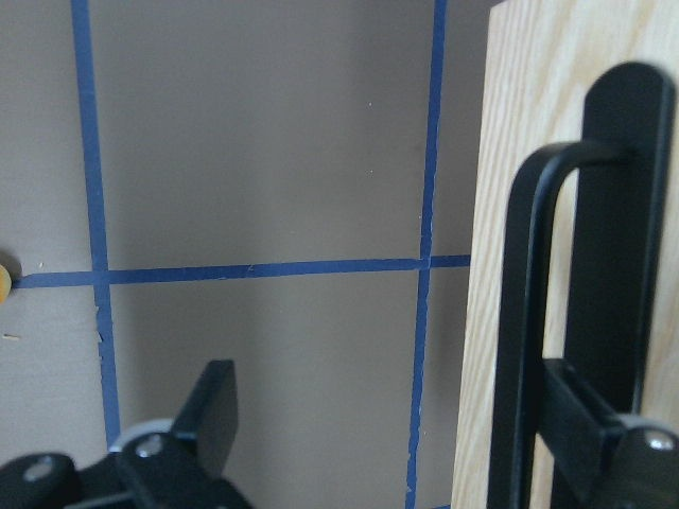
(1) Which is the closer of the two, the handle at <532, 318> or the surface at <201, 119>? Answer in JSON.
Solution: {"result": "handle at <532, 318>"}
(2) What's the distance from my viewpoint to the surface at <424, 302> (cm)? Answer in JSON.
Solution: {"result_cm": 41.3}
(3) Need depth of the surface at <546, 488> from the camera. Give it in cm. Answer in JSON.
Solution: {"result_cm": 17.1}
